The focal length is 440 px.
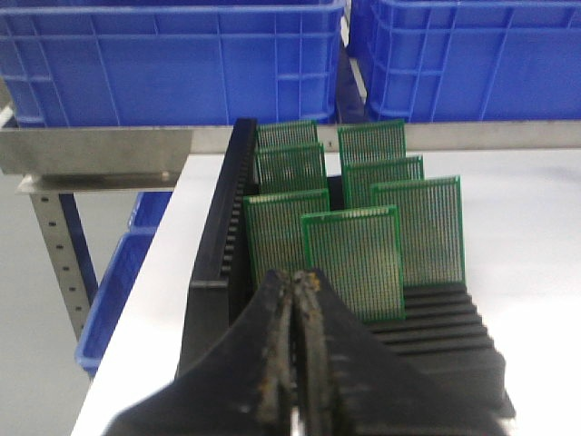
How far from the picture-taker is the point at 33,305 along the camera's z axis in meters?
1.390

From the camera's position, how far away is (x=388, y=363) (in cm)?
7.4

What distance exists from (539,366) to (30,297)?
151.3 cm

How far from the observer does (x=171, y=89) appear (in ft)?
1.777

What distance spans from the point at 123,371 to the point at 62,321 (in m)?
1.206

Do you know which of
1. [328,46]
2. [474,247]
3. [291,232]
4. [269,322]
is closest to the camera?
[269,322]

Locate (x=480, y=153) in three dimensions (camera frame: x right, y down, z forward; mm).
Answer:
(248, -58, 585)

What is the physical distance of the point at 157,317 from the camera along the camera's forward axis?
33.7cm

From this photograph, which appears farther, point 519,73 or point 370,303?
point 519,73

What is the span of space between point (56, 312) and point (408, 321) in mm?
1355

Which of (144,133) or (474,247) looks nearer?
(474,247)

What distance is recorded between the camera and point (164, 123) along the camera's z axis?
570 mm

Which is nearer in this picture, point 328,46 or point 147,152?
point 328,46

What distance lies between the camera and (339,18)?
501mm

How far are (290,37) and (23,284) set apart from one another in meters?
1.389

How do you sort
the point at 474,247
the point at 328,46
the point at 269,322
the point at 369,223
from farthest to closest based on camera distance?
1. the point at 328,46
2. the point at 474,247
3. the point at 369,223
4. the point at 269,322

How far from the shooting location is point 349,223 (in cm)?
28.1

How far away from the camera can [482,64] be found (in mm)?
537

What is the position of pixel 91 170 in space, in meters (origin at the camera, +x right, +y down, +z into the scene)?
(-0.267, -0.037, 0.597)

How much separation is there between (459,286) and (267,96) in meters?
0.337

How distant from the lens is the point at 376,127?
1.304 feet

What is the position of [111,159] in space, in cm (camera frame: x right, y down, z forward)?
(-23.6, -5.0, 58.7)

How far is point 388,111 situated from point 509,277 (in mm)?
274
